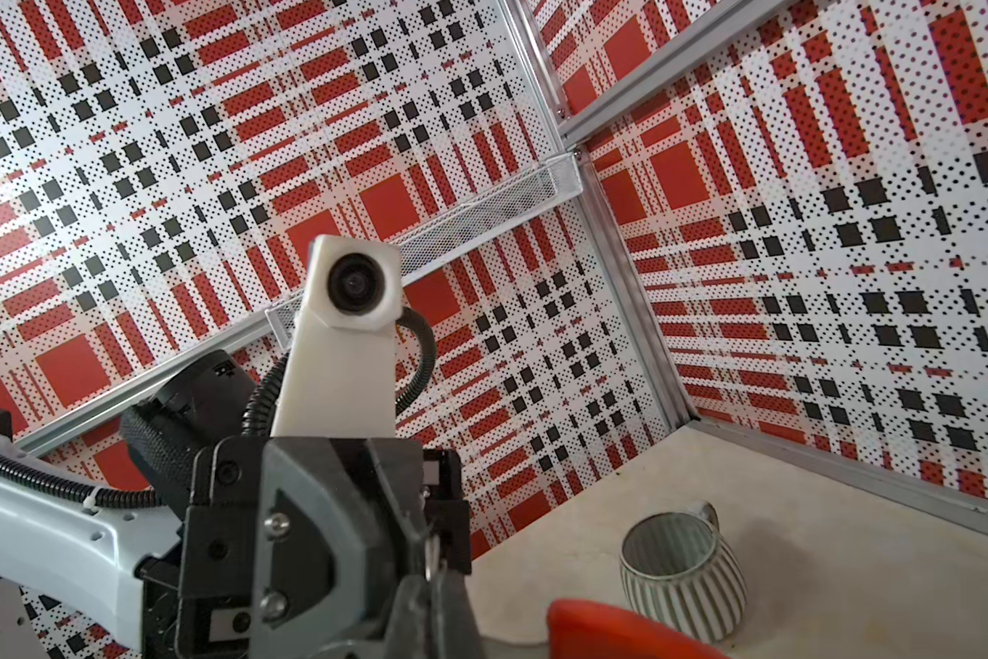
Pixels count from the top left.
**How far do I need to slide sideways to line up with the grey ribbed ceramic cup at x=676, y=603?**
8 inches to the right

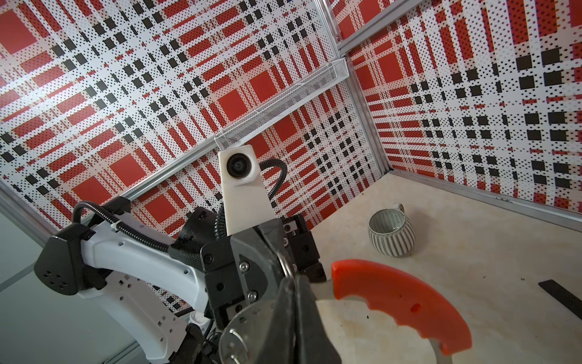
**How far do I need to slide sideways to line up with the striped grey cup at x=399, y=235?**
9 inches to the right

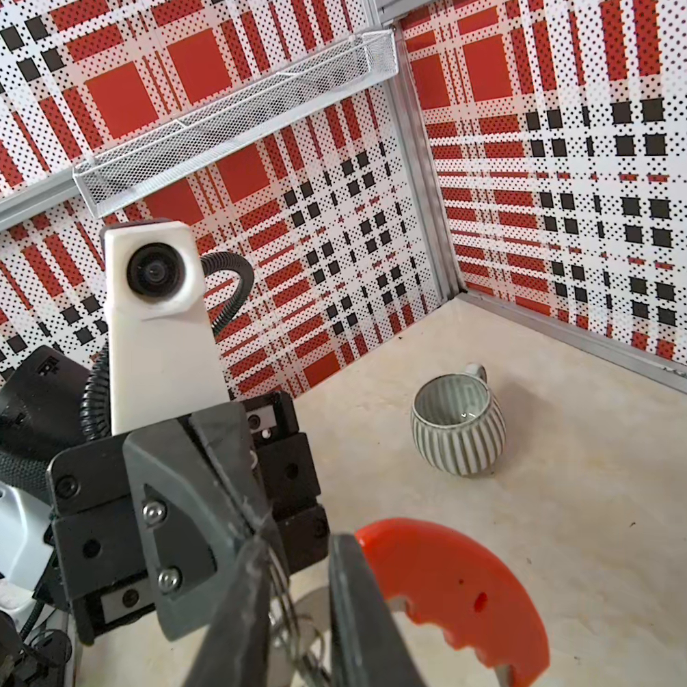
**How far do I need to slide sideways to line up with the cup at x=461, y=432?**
7 inches to the right

